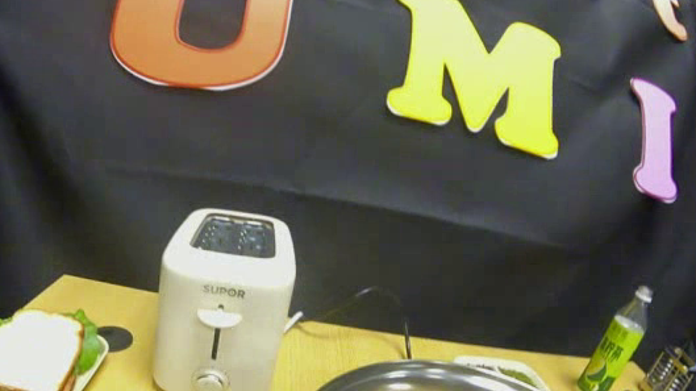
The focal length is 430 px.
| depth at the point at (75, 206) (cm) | 56.7 |
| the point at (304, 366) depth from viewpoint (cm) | 46.9 |
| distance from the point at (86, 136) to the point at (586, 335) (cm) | 103.6 |
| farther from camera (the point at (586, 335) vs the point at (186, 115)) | point at (586, 335) |
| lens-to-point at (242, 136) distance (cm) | 62.9 |
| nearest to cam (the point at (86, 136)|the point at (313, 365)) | point at (313, 365) |
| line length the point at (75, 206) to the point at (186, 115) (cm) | 24.3 |
